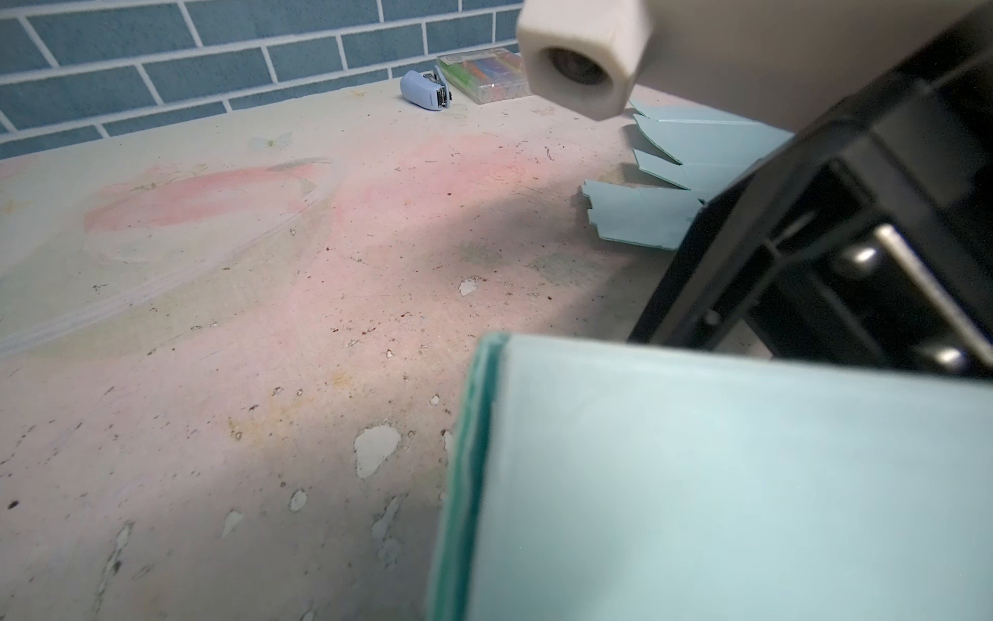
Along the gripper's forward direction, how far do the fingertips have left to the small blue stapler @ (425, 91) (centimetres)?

40.1

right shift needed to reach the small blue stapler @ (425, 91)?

No.

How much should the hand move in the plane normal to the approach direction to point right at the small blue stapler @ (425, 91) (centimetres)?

left: 5.8; up: 14.4

